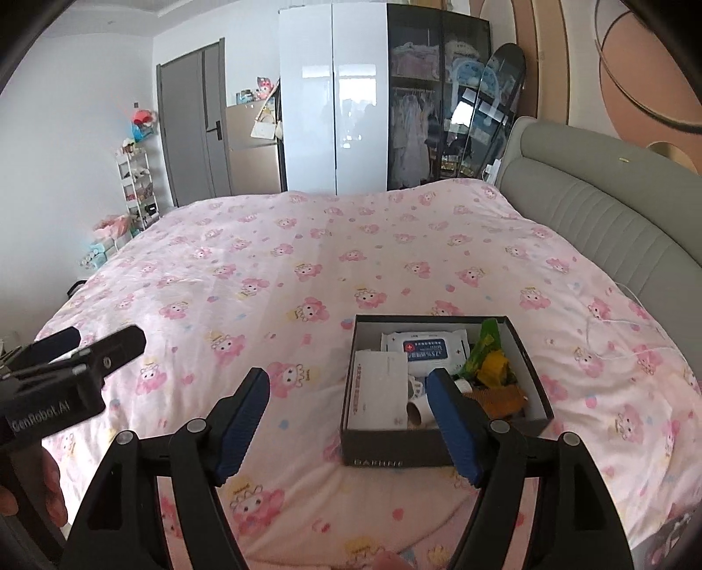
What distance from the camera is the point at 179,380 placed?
0.44 metres

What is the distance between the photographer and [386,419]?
1.183 ft

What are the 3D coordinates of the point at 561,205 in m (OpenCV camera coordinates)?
(0.779, -0.345, 0.708)

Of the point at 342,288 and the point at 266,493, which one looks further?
the point at 342,288

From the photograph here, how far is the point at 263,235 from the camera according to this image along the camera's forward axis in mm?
931

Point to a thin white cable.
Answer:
(629, 322)

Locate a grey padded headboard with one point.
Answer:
[592, 210]

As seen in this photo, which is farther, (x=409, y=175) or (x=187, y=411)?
(x=409, y=175)

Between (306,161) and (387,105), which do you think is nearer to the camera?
(387,105)

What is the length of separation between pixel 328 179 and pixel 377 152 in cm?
42.3

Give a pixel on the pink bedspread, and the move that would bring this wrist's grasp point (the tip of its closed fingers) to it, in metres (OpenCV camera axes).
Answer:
(306, 245), offset (-0.134, -0.216, 0.735)

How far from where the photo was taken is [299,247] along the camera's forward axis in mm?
853

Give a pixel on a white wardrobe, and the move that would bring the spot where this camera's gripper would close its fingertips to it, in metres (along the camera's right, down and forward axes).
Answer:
(333, 109), offset (-0.103, -1.394, 1.450)

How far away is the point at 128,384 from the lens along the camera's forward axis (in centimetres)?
40.5

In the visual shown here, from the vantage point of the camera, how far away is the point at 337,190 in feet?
6.42

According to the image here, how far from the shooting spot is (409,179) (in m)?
1.88

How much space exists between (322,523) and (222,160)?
2.86m

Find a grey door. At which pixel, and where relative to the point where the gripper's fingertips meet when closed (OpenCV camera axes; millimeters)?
(192, 122), offset (-1567, -1832, 1835)

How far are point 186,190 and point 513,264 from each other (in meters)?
3.07

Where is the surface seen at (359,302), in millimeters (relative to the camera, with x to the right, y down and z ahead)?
(29, 5, 657)

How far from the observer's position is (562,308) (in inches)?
19.55

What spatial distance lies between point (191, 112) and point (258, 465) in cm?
301.7

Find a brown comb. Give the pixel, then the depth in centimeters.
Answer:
(500, 401), 33.7 centimeters
